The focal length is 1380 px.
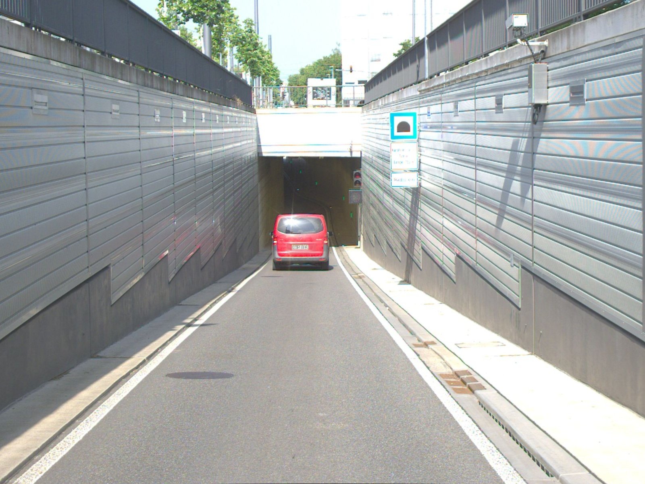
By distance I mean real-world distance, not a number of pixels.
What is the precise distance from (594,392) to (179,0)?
2958 centimetres

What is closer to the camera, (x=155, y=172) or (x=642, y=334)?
(x=642, y=334)

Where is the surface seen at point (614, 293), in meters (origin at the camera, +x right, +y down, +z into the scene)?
(2.44, 0.43, 11.57)

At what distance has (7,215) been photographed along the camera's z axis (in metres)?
10.6

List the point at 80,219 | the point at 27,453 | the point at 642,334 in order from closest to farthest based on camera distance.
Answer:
the point at 27,453
the point at 642,334
the point at 80,219

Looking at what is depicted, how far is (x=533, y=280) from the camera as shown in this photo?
52.5 feet

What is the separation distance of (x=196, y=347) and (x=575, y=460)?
28.8 ft

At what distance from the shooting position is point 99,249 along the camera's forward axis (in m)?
15.0

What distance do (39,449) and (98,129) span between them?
6.55m

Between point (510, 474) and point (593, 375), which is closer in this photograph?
point (510, 474)

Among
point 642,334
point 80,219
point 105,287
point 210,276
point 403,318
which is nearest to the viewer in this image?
point 642,334

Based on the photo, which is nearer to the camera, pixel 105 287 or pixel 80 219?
pixel 80 219

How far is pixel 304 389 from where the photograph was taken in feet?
41.9

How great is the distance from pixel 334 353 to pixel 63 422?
245 inches

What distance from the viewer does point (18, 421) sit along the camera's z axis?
34.3 ft

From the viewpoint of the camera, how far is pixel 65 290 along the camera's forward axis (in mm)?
13095

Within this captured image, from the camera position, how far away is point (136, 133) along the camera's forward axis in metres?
18.2

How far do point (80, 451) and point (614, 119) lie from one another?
5.13 meters

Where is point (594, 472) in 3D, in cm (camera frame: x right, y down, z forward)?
(164, 138, 833)

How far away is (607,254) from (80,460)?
5111mm

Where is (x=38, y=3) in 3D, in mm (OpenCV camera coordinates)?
(-2691, -2245, 13088)

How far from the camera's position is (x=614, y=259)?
37.9ft

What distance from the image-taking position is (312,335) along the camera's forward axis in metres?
18.9
